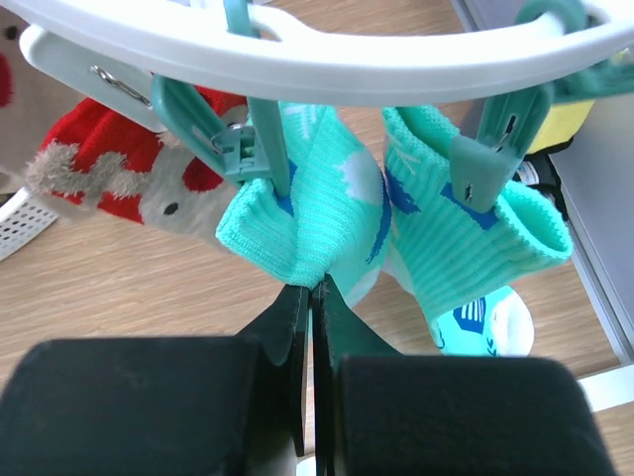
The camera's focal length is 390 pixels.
Which would the camera see as farther away: the surface at (73, 244) or the surface at (48, 433)? Answer: Probably the surface at (73, 244).
Of the surface at (548, 20) and the surface at (40, 336), which is a longer way from the camera? Answer: The surface at (40, 336) lies farther out.
Quick one: depth of the surface at (506, 37)? Answer: The depth is 7.2 centimeters.
Estimate the camera's range to the surface at (618, 274). Answer: That's 40.0 centimeters.
